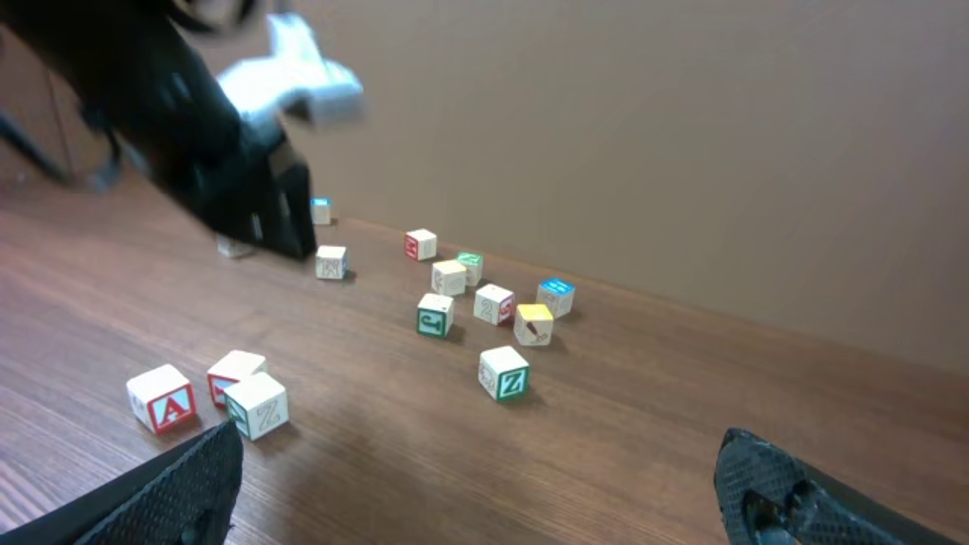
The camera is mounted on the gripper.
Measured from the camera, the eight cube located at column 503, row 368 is 15.4 in away.
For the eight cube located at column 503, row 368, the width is 1.6 in.
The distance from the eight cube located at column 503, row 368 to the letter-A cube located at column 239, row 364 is 7.8 in.
